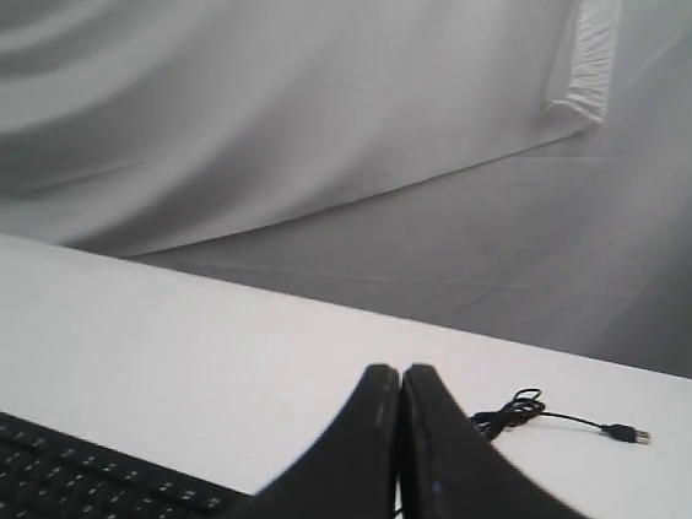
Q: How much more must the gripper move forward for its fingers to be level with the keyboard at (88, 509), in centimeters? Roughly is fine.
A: About 21 cm
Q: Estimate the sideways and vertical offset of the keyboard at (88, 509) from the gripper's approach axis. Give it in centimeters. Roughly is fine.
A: Left 19 cm, down 20 cm
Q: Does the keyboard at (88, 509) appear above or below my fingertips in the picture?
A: Below
